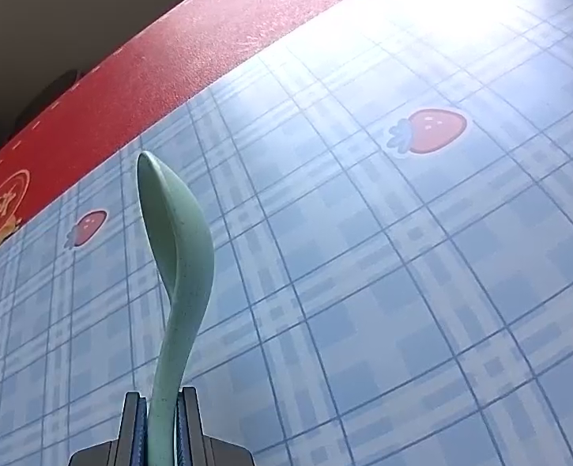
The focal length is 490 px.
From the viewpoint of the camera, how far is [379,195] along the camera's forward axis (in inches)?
6.58

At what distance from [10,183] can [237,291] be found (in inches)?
12.02

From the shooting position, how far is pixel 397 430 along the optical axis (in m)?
0.12

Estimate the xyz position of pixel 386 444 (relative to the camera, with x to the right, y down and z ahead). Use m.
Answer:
(0.028, 0.051, 0.114)

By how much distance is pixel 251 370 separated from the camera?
5.77 inches

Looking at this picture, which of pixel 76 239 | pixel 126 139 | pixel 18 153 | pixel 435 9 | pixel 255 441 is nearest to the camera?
pixel 255 441

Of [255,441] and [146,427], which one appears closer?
[146,427]

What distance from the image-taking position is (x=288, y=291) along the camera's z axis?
160 millimetres

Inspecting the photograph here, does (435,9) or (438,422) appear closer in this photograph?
(438,422)

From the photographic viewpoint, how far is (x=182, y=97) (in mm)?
291

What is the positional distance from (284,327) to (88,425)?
0.08 m

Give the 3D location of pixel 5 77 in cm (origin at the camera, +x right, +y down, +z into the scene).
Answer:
(-66.2, -40.9, 101.9)

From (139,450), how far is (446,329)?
0.08m

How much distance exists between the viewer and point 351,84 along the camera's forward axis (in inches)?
8.43

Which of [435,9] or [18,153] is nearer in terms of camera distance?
[435,9]

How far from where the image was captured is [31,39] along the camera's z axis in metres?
0.99

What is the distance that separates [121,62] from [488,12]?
1.050 feet

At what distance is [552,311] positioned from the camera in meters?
0.11

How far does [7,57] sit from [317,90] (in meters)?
1.08

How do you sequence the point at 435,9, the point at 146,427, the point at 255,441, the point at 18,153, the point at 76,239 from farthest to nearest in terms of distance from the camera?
the point at 18,153, the point at 76,239, the point at 435,9, the point at 255,441, the point at 146,427

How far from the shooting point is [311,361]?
0.456 ft

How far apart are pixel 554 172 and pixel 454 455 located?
3.55 inches

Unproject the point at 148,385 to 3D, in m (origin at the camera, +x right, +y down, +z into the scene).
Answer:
(-0.048, 0.054, 0.161)
